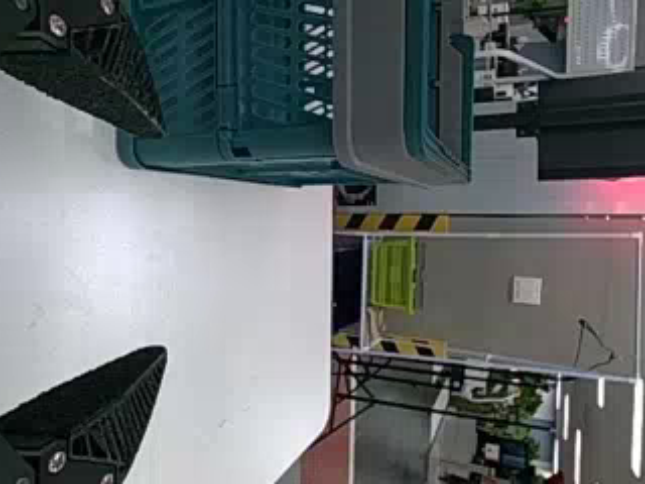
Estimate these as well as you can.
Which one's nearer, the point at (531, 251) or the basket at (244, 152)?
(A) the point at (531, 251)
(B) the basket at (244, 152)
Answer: (B) the basket at (244, 152)
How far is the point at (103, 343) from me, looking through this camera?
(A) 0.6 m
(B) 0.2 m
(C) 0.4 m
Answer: (C) 0.4 m
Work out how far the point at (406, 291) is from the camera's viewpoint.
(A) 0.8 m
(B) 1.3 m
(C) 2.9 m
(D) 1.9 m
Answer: (D) 1.9 m
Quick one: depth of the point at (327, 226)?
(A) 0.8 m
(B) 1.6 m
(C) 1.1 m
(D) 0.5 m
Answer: (A) 0.8 m
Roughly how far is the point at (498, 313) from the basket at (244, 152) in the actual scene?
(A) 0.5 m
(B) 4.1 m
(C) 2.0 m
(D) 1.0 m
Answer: (C) 2.0 m
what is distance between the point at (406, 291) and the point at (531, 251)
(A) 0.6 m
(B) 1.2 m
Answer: (A) 0.6 m
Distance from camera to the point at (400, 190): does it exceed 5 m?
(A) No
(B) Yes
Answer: (A) No
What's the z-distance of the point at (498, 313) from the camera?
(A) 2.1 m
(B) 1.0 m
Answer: (A) 2.1 m
